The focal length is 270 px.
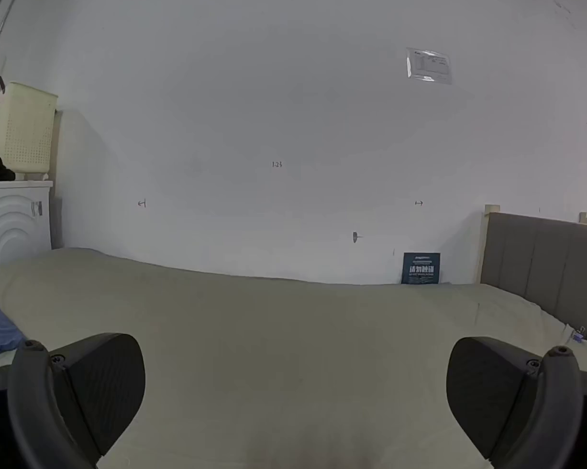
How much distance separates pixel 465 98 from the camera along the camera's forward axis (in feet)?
3.149

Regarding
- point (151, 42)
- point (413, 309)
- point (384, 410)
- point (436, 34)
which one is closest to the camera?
point (384, 410)

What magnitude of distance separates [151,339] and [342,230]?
80.4cm

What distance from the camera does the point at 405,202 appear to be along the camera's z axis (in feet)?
3.479

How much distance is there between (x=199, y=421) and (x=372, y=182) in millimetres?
989

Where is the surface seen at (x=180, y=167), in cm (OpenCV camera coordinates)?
(-49.9, -28.7, 110.5)

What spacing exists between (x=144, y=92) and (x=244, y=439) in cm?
138.4

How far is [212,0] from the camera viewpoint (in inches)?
37.93

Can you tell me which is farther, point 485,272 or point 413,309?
point 485,272

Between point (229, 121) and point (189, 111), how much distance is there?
0.668ft

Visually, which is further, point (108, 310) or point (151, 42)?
point (151, 42)

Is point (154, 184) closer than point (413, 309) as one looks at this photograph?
No

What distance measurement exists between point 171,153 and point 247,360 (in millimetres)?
956

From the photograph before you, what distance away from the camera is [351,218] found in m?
1.086

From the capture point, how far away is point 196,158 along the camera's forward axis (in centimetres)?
109.4

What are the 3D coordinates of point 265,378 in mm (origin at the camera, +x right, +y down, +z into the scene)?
(-53, 271, 468)

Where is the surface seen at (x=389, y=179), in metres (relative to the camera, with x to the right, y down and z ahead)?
(0.395, -0.220, 1.051)

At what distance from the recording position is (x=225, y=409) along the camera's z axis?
37.4 cm

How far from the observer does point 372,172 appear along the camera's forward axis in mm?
1052

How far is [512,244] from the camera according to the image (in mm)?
785

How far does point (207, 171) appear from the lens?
109.9 cm

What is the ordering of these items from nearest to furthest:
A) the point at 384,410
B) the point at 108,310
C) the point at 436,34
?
the point at 384,410
the point at 108,310
the point at 436,34

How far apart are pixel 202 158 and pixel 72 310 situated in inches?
30.87
